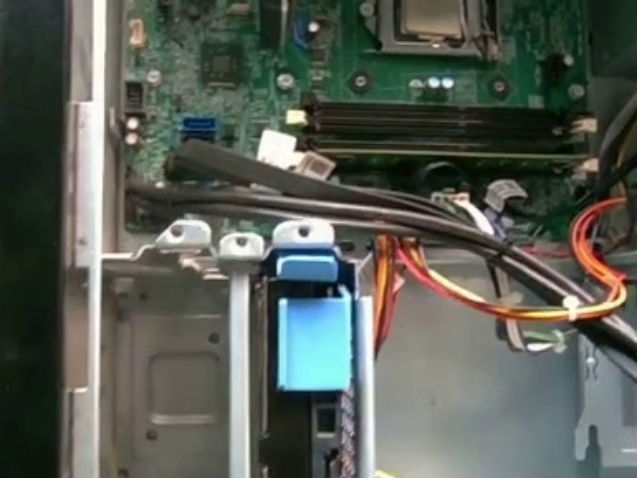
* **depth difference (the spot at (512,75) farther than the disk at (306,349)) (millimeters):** 165
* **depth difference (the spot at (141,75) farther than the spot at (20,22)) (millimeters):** 160
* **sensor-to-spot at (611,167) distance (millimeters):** 344
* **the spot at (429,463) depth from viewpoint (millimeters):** 344
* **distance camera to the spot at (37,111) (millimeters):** 167
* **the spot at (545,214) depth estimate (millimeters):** 345
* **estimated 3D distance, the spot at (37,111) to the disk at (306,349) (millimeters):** 96
